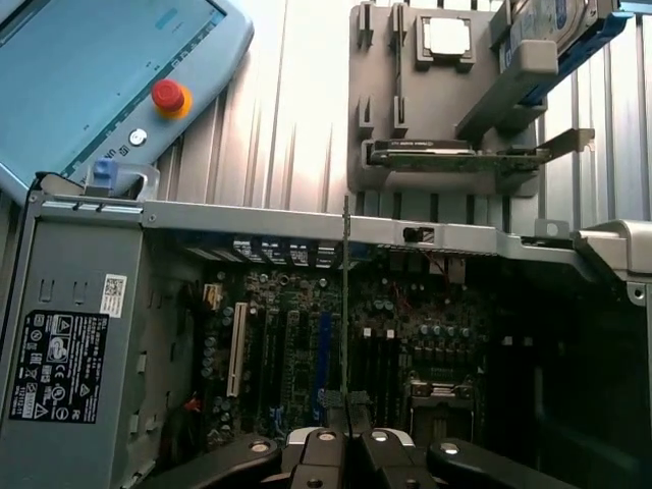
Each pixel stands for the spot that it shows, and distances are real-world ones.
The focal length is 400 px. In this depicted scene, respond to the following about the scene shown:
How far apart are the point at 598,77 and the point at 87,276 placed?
1.830 feet

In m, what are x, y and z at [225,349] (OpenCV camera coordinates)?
(-0.095, 0.096, 0.383)

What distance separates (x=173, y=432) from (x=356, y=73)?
15.46 inches

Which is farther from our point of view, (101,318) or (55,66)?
(55,66)

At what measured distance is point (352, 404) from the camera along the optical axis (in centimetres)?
13.9

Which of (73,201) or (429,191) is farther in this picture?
(429,191)

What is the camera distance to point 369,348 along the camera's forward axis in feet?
1.265

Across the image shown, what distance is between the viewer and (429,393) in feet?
1.244

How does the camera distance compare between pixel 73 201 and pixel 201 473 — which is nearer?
pixel 201 473

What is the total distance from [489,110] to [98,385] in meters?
0.387

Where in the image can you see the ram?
[346,295]

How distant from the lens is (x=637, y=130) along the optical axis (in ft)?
1.492

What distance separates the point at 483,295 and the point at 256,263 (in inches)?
9.00

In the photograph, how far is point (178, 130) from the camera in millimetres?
397

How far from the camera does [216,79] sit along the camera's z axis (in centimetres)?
40.1

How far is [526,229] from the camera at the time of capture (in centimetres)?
43.1

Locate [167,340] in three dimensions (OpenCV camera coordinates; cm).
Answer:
(-12.2, 7.1, 30.9)

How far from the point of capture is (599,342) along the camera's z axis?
1.003ft
